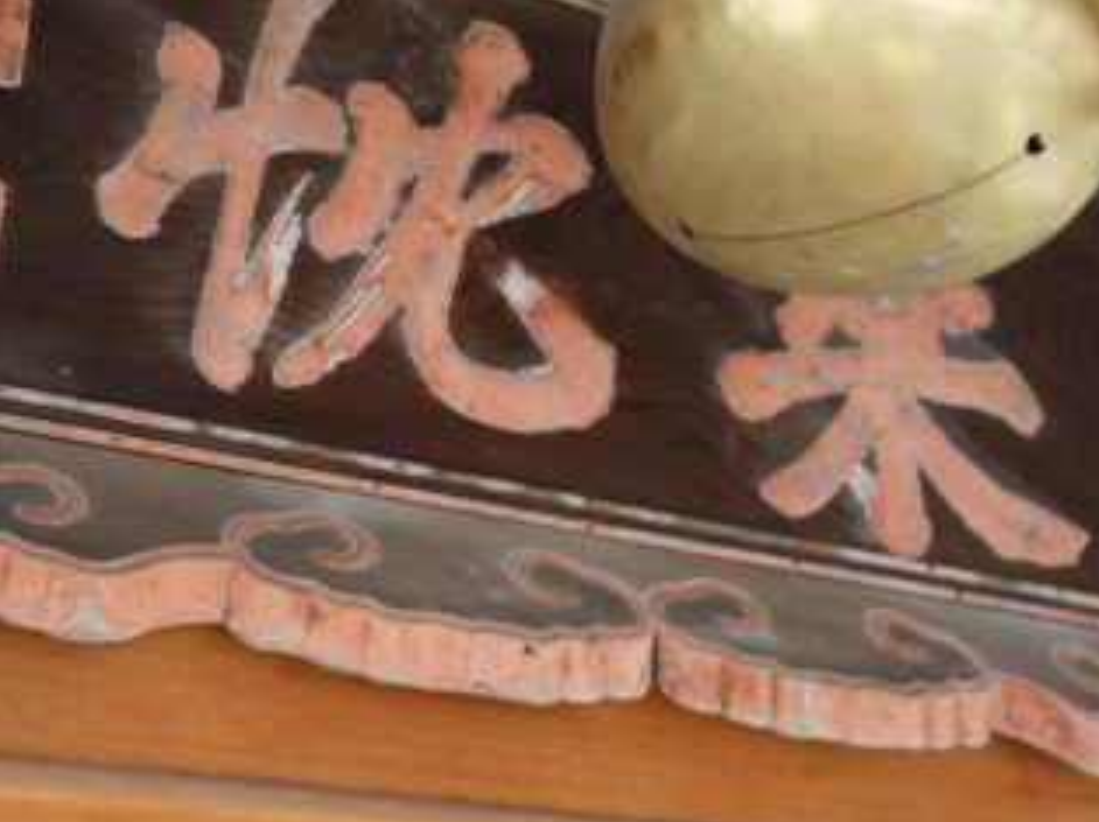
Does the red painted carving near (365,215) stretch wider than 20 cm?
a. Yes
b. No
a
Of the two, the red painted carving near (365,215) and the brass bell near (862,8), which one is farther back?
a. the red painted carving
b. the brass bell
a
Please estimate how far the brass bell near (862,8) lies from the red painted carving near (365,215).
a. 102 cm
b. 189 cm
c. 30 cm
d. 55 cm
d
